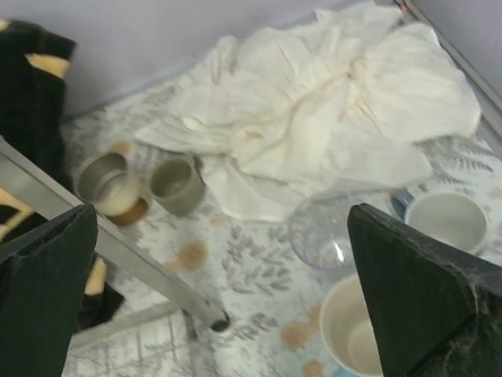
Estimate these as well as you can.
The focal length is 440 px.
side offset from the gripper to the mug at (346, 327): right 112 mm
the mug at (346, 327) forward offset from the gripper tips along the approach axis: 61 mm
